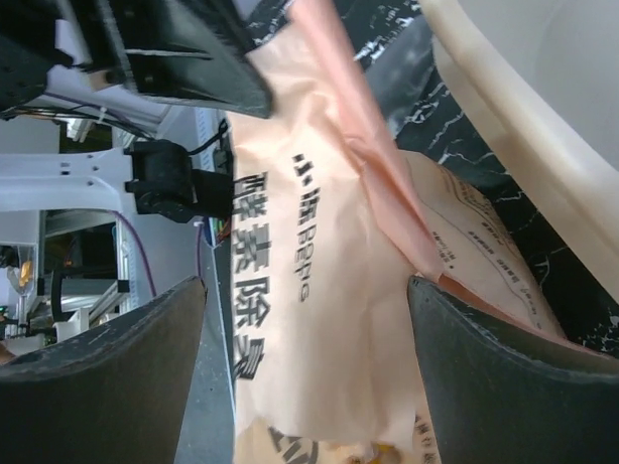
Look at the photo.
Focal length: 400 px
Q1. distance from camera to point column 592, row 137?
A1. ~25 cm.

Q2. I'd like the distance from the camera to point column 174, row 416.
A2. ~11 cm.

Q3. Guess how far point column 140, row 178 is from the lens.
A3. ~45 cm.

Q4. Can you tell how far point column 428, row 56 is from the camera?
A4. ~35 cm.

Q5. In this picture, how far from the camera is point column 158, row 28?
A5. ~19 cm.

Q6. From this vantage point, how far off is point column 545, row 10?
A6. ~27 cm.

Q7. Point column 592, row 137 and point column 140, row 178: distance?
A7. ~42 cm.

